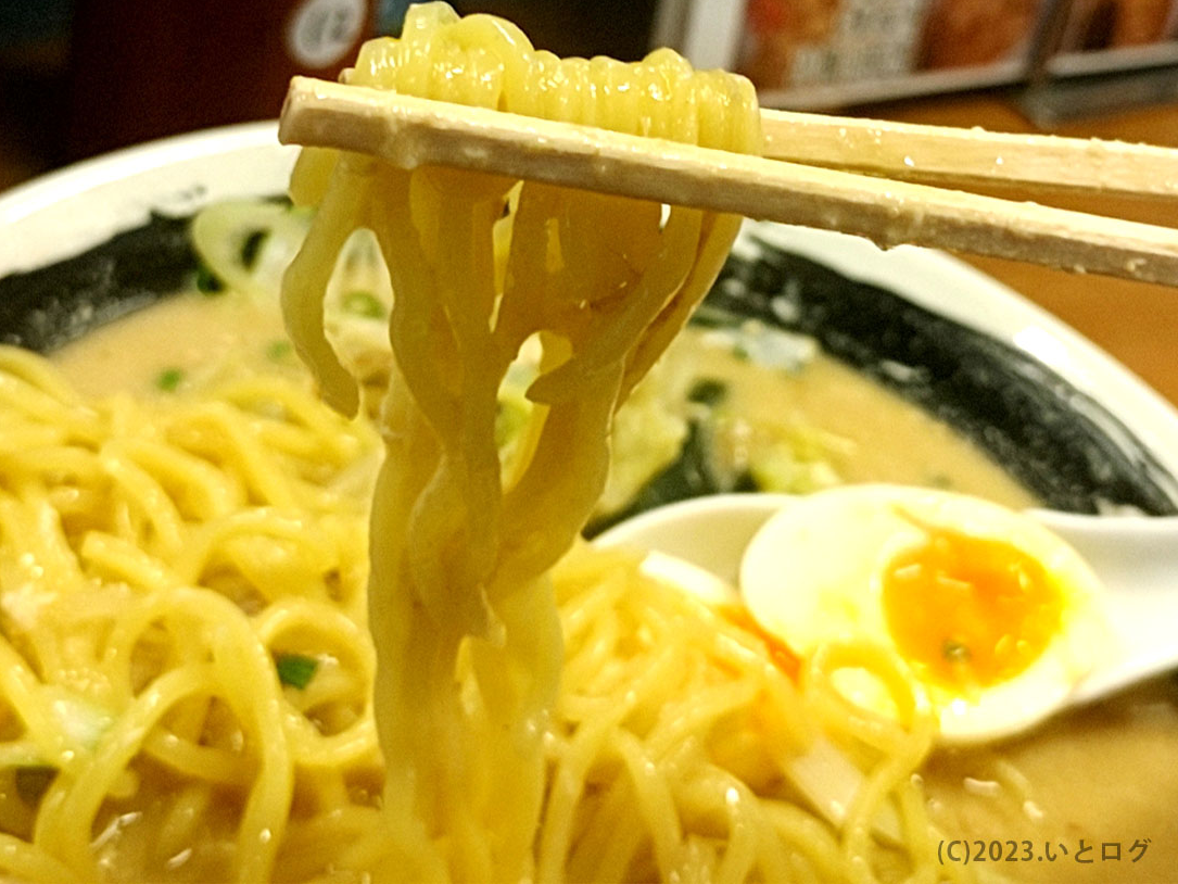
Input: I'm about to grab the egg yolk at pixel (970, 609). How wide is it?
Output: about 0.027 meters
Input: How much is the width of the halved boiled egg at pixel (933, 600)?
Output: about 0.034 meters
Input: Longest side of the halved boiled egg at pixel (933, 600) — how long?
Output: about 0.055 meters
